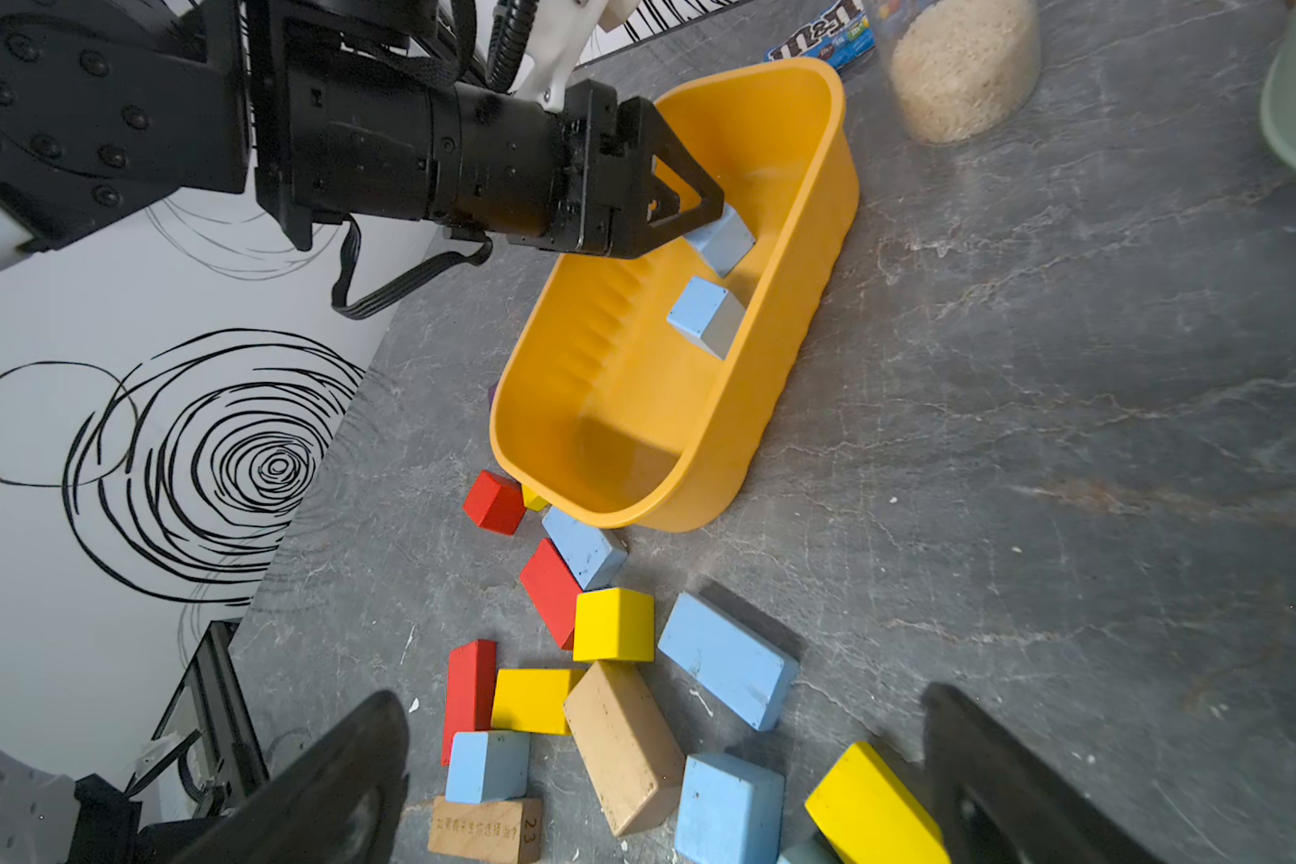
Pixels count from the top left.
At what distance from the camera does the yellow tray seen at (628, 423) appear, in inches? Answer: Approximately 13.4 inches.
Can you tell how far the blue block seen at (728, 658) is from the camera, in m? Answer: Roughly 0.232 meters.
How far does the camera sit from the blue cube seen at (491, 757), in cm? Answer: Approximately 27.6 centimeters.
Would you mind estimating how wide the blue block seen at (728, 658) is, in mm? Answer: Close to 30 millimeters.
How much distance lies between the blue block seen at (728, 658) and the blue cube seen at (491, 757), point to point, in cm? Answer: Around 14.3 centimeters.
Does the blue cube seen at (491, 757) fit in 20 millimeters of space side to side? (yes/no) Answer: No.
